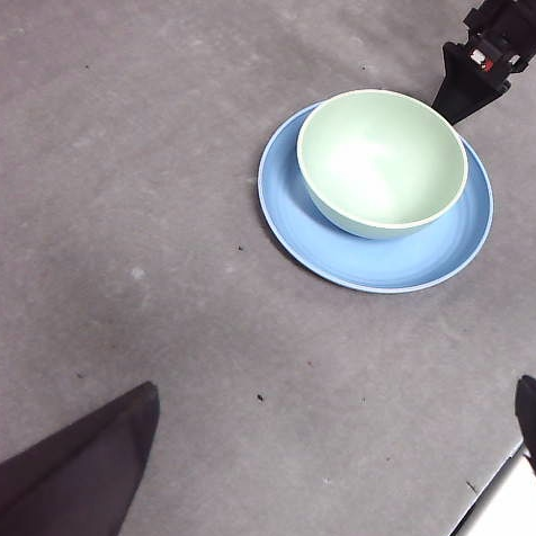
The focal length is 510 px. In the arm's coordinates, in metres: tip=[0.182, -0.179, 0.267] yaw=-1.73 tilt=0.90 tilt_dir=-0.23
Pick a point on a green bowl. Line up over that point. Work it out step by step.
Green bowl: pixel (382, 160)
Going straight down, the gripper lands at: (309, 513)
Gap right in the image ≈ 0.058 m
Gap up in the image ≈ 0.290 m
Image right, in the arm's axes = (cos(yaw), sin(yaw)) = (cos(-1.73), sin(-1.73)) = (-0.159, -0.987)
Image up, in the arm's axes = (-sin(yaw), cos(yaw)) = (0.987, -0.159)
Move = gap right × image right + gap up × image up = 0.058 × (-0.159, -0.987) + 0.290 × (0.987, -0.159) = (0.277, -0.103) m
New position = tip + move = (0.182, -0.179) + (0.277, -0.103) = (0.459, -0.282) m
Distance to move = √(0.277² + (-0.103)²) = 0.296 m
Already lined up (within 0.02 m)? 0.296 ≥ 0.02, so no
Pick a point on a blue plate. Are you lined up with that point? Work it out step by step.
Blue plate: pixel (417, 261)
Going straight down, the gripper lands at: (309, 513)
Gap right in the image ≈ 0.084 m
Gap up in the image ≈ 0.189 m
Image right, in the arm's axes = (cos(yaw), sin(yaw)) = (cos(-1.73), sin(-1.73)) = (-0.159, -0.987)
Image up, in the arm's axes = (-sin(yaw), cos(yaw)) = (0.987, -0.159)
Move = gap right × image right + gap up × image up = 0.084 × (-0.159, -0.987) + 0.189 × (0.987, -0.159) = (0.173, -0.113) m
New position = tip + move = (0.182, -0.179) + (0.173, -0.113) = (0.355, -0.292) m
Distance to move = √(0.173² + (-0.113)²) = 0.207 m
Lined up (within 0.02 m)? 0.207 ≥ 0.02, so no
